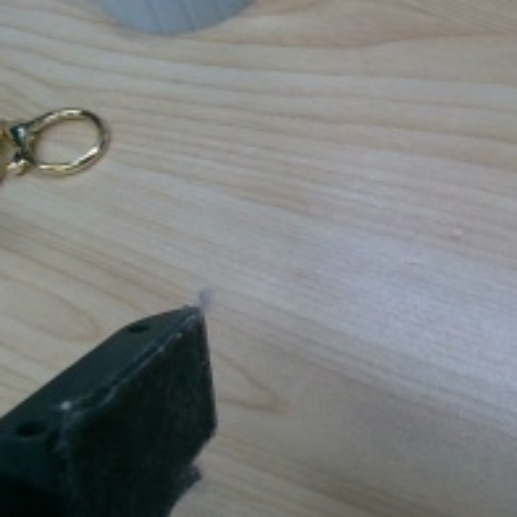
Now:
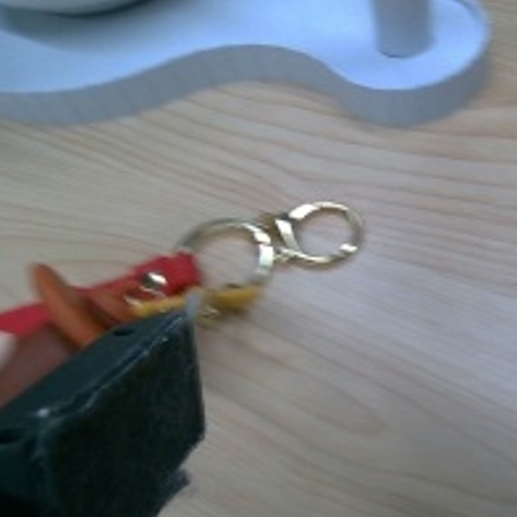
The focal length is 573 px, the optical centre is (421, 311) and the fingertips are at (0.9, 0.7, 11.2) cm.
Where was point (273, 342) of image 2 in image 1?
out of view
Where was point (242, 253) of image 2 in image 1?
out of view
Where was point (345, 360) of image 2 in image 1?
[70, 268]
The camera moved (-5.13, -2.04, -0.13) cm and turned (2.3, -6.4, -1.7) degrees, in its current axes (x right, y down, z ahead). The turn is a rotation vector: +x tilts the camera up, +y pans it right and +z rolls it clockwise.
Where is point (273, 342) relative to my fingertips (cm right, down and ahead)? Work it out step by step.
Same point in image 1: out of view, so can't triangulate
Depth by eye ≈ 15.9 cm
Right of the camera = (x - centre x) × depth / focal length = (273 - 421) × 15.9 / 573 = -4.1 cm
Down from the camera = (y - centre y) × depth / focal length = (342 - 311) × 15.9 / 573 = 0.9 cm
Offset = (right, down, depth) - fingertips = (-4.1, 0.9, 15.9) - (0.9, 0.7, 11.2) = (-5.0, 0.2, 4.7) cm
Would closing now pinch that exact spot? no
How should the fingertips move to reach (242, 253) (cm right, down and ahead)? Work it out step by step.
Same point in image 1: out of view, so can't triangulate
Depth by eye ≈ 17.5 cm
Right of the camera = (x - centre x) × depth / focal length = (242 - 421) × 17.5 / 573 = -5.5 cm
Down from the camera = (y - centre y) × depth / focal length = (253 - 311) × 17.5 / 573 = -1.8 cm
Offset = (right, down, depth) - fingertips = (-5.5, -1.8, 17.5) - (0.9, 0.7, 11.2) = (-6.4, -2.5, 6.3) cm
Would closing now pinch that exact spot? no
